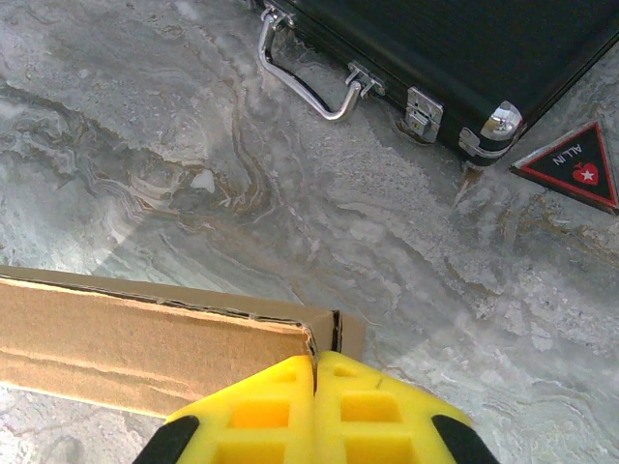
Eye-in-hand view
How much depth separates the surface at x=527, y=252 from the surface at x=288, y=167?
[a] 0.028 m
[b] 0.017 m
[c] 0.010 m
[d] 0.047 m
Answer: d
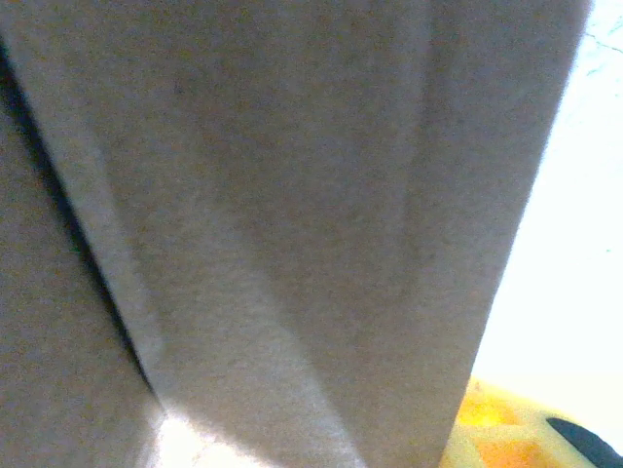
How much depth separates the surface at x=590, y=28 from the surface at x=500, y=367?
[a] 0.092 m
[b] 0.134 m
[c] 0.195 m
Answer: a
